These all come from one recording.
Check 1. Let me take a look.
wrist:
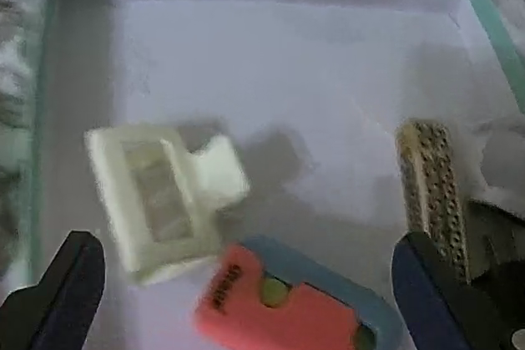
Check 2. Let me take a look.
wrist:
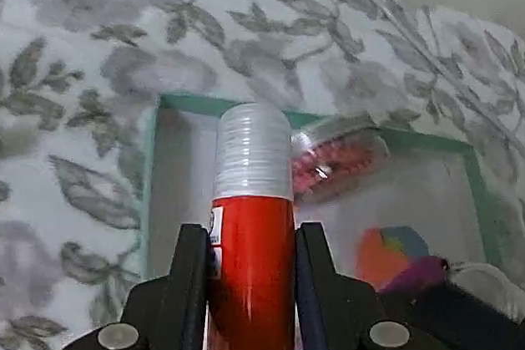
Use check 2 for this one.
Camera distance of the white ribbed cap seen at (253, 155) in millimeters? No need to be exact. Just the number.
121
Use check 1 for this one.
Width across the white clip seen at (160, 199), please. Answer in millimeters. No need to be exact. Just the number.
48
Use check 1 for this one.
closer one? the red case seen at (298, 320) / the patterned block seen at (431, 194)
red case
